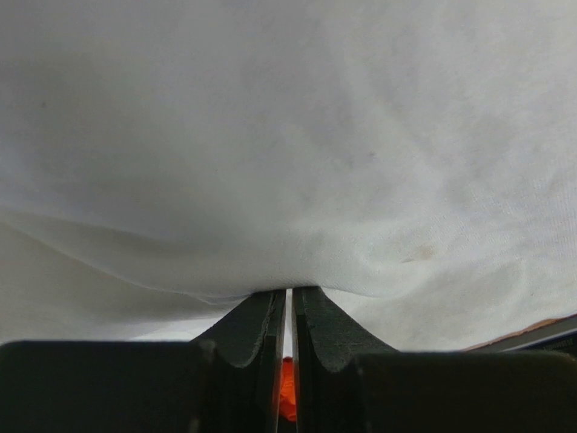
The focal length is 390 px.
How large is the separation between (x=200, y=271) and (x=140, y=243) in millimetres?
19

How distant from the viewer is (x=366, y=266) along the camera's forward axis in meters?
0.133

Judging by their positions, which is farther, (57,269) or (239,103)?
(57,269)

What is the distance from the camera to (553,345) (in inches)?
13.26

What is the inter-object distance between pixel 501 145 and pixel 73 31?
0.089m

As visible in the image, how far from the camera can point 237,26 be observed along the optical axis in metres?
0.065

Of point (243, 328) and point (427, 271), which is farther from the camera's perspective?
point (427, 271)

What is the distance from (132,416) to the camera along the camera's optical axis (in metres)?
0.029

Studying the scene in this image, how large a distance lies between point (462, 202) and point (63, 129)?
0.325 feet

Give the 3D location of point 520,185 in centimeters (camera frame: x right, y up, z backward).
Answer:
(6.2, 0.8, -10.4)

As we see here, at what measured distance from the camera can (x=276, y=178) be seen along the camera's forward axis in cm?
9.6

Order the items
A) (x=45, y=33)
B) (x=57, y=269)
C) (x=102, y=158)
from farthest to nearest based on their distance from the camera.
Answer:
(x=57, y=269) > (x=102, y=158) > (x=45, y=33)

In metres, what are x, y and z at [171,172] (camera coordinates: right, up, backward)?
(-0.027, 0.010, -0.090)

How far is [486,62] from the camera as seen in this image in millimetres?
72

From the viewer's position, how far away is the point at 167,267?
115mm

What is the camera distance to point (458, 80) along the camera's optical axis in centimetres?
7.6

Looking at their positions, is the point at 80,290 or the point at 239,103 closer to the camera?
the point at 239,103

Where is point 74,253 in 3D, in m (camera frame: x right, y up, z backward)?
(-0.062, -0.011, -0.113)

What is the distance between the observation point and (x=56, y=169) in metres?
0.087

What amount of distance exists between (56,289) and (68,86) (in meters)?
0.082

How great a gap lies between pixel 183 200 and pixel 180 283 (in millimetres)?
33

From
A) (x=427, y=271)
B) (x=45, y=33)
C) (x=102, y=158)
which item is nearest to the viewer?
(x=45, y=33)

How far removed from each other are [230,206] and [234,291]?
3.5cm
